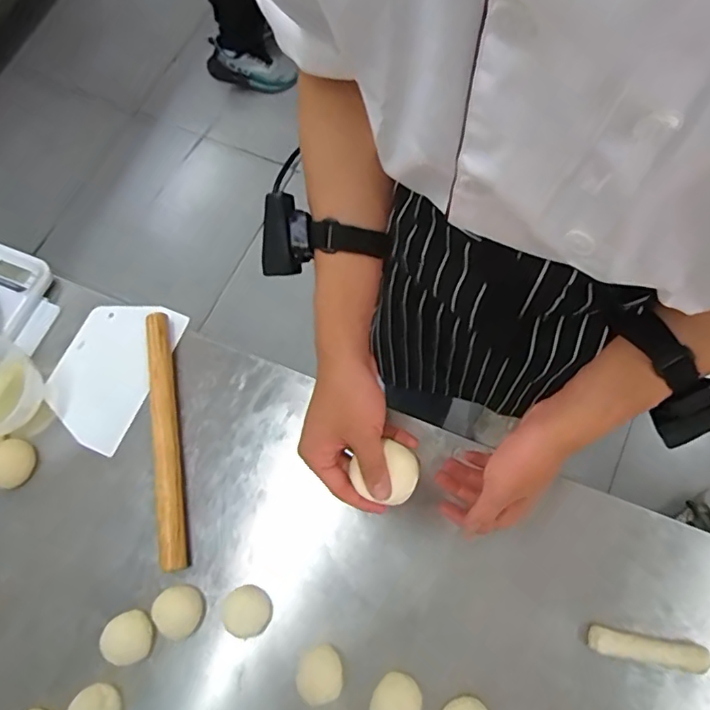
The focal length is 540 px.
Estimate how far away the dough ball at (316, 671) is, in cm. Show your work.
Edge pixels: (320, 644), (320, 706)
Real size ≈ 6.3 cm
Apparent size = 706 - 644 = 62 px
Distance = focal length × real size / apparent size = 540 × 6.3 / 62 = 54.9 cm
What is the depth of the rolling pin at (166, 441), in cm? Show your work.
Edge pixels: (158, 312), (175, 571)
Real size ≈ 30.6 cm
Apparent size = √((175 - 158)² + (571 - 312)²) = 260 px
Distance = focal length × real size / apparent size = 540 × 30.6 / 260 = 63.6 cm
